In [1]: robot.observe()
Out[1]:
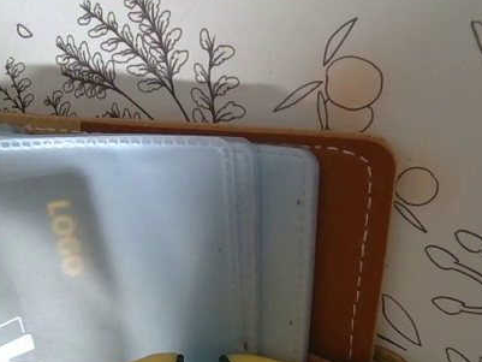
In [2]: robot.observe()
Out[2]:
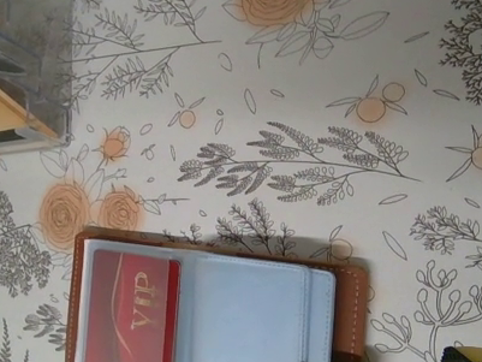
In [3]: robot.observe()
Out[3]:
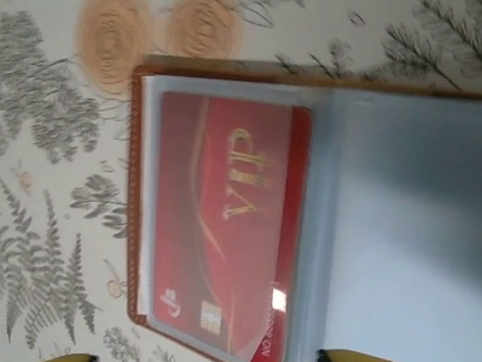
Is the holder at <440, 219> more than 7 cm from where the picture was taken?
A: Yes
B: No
A
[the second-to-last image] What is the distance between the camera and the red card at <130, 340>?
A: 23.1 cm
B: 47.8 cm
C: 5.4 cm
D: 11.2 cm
A
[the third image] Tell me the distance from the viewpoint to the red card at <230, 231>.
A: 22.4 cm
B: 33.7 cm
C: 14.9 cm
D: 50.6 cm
C
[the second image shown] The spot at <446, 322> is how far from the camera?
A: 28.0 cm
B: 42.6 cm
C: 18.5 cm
C
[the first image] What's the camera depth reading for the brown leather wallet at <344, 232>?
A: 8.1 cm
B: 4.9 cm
A
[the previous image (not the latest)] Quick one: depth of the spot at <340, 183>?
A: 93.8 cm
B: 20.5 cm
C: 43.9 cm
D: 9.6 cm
B
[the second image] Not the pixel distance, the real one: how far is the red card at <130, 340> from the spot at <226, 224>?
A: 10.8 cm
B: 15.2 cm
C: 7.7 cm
C
